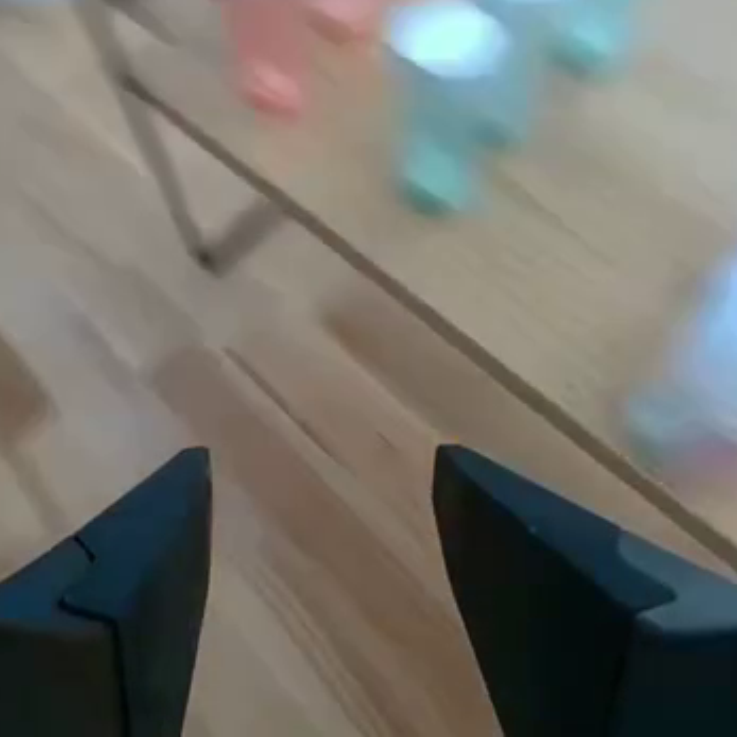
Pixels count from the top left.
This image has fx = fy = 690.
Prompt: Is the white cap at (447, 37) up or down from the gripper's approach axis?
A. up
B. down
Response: A

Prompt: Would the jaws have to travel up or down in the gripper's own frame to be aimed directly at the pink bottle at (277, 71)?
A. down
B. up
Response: B

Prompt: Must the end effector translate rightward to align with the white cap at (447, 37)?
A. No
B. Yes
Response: B

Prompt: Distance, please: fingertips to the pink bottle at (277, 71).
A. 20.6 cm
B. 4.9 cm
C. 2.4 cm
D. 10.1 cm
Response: A

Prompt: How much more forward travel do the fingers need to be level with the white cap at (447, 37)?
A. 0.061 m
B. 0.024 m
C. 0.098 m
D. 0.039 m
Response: C

